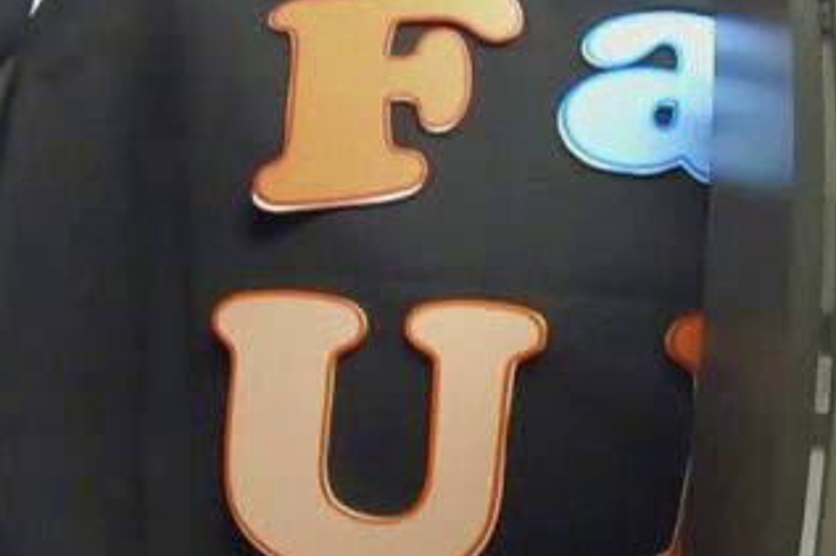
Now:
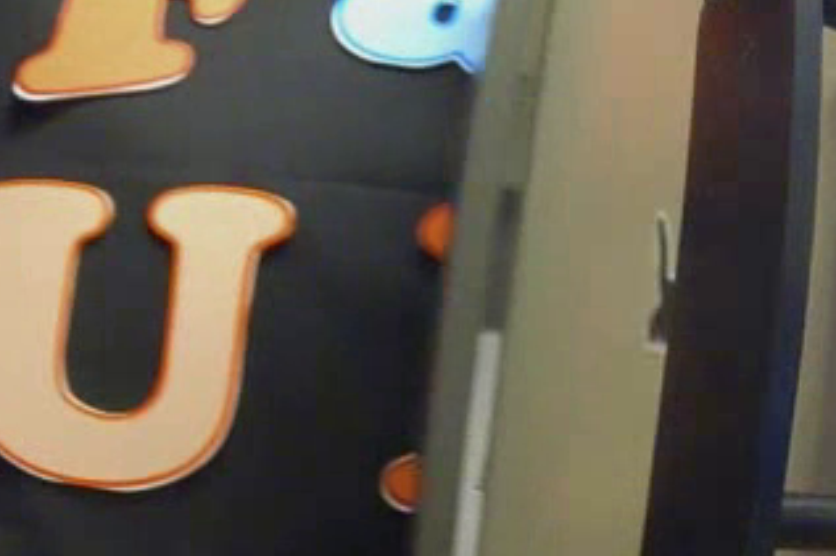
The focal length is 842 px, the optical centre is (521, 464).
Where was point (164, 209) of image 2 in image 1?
[420, 323]
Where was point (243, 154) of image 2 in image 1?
[489, 265]
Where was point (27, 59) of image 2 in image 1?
[262, 168]
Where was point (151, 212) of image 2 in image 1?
[407, 325]
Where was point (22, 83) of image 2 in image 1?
[260, 193]
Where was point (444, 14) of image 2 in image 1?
[664, 117]
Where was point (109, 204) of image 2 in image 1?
[363, 317]
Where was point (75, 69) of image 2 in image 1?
[310, 179]
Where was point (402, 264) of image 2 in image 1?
[652, 372]
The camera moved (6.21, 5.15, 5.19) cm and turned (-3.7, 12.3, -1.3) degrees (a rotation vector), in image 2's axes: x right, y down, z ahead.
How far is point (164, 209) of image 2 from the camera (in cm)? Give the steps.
Same point in image 1: (420, 323)
Lens distortion: too large to triangulate
Estimated depth ≈ 65.0 cm
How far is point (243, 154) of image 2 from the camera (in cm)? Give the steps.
Same point in image 1: (489, 265)
Lens distortion: too large to triangulate
Estimated depth ≈ 66.3 cm
